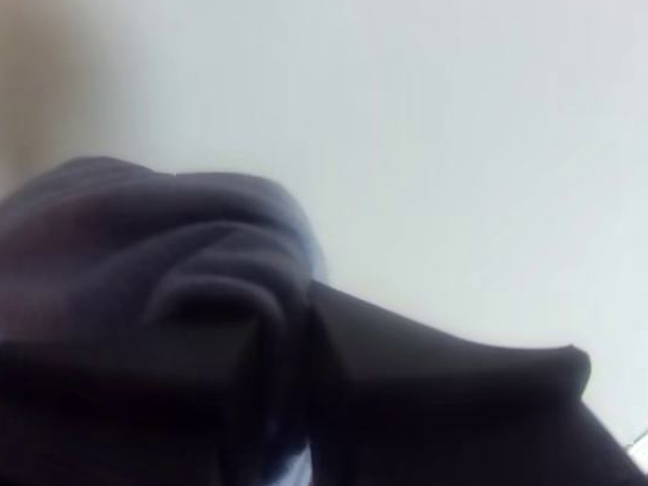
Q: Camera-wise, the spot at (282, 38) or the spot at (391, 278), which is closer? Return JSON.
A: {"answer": "spot at (282, 38)"}
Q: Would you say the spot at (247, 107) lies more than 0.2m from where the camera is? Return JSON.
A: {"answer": true}
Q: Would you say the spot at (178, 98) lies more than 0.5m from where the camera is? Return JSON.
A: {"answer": false}
